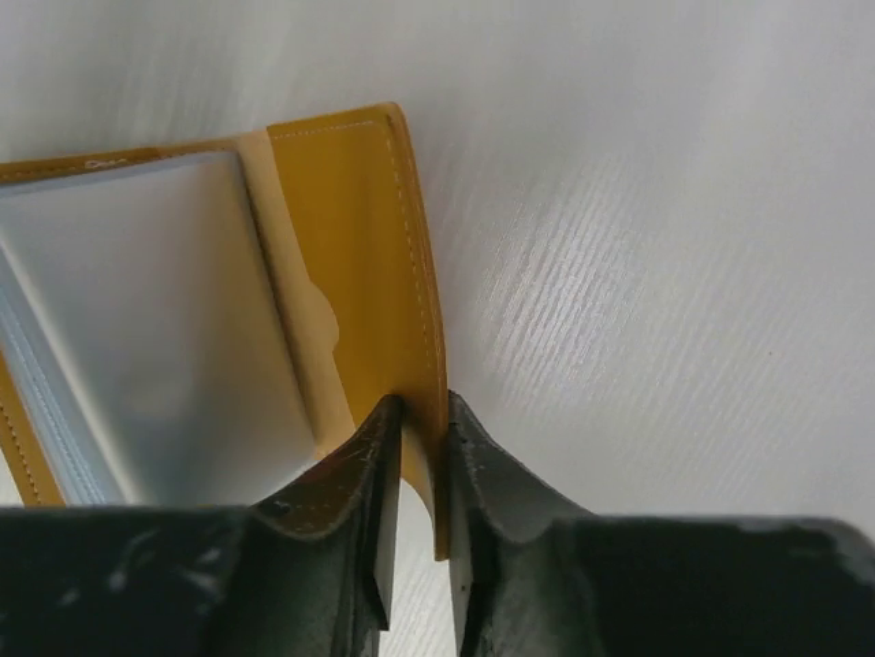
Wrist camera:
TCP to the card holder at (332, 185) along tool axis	37 millimetres.
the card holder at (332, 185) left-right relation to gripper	Left.
